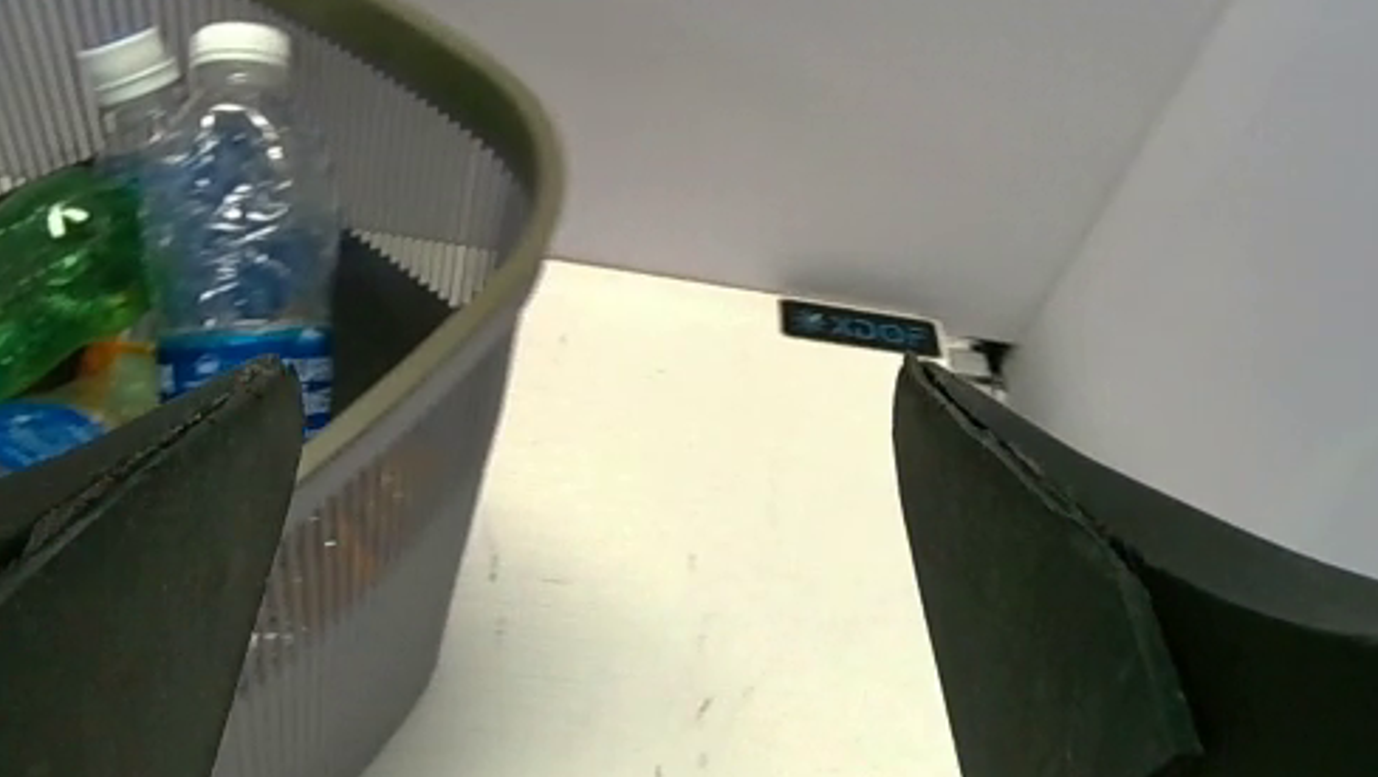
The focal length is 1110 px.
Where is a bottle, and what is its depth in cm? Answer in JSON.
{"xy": [241, 210], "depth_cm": 36.0}
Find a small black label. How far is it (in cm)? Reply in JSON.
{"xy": [800, 317], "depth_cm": 74.0}
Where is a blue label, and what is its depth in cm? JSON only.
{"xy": [184, 360], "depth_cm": 35.7}
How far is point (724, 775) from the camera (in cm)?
51.6
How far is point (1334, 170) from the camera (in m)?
0.487
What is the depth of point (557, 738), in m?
0.514
